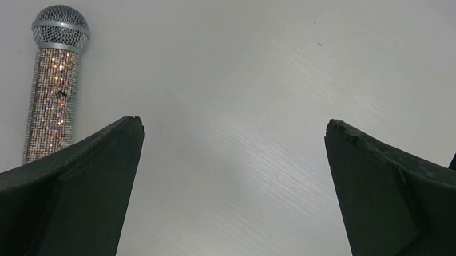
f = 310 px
1. Do you agree or disagree: the gripper isn't to the right of the silver glitter microphone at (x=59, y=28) in the wrist camera image.
A. disagree B. agree
A.
2. Should someone who says the silver glitter microphone appears left of the gripper in the wrist camera view be corrected?
A. yes B. no
B.
